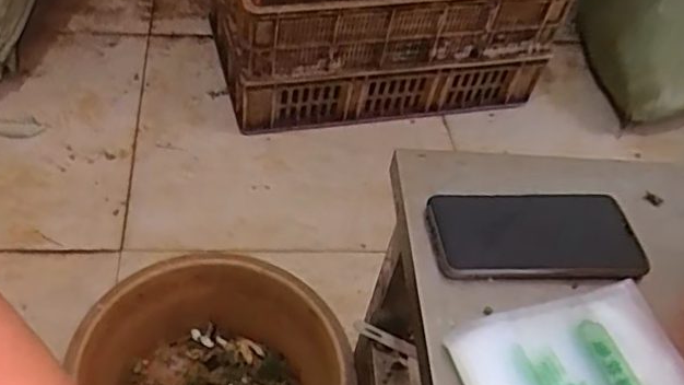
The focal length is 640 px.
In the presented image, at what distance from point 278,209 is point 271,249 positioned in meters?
0.093

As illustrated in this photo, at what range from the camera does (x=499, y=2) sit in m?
1.200

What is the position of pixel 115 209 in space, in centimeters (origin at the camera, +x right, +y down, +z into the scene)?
(-39.4, 2.9, 107.1)

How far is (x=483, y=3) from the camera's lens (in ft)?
3.895

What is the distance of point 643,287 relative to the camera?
51.0cm

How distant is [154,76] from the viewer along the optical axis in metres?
1.342

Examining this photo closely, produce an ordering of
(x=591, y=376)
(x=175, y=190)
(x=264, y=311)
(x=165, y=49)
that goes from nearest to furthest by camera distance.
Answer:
(x=591, y=376), (x=264, y=311), (x=175, y=190), (x=165, y=49)

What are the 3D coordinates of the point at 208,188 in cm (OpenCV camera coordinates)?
(-24.0, -0.7, 112.4)

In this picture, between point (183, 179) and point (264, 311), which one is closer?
point (264, 311)

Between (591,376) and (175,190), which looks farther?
(175,190)

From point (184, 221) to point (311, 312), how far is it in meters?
0.353

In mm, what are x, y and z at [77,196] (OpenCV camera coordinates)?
(-472, 6, 1091)

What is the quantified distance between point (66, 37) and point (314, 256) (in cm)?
86.0

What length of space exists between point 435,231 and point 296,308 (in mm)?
374

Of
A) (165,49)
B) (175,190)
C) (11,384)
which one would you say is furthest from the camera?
(165,49)

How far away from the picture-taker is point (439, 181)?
1.777 feet

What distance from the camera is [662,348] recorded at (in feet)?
1.532

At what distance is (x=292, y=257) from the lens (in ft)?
3.467

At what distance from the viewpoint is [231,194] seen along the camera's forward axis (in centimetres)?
112.3

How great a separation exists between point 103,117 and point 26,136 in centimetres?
15.4

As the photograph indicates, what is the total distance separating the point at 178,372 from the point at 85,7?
41.25 inches

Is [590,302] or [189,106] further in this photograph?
[189,106]

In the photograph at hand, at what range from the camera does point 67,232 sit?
1.019 m
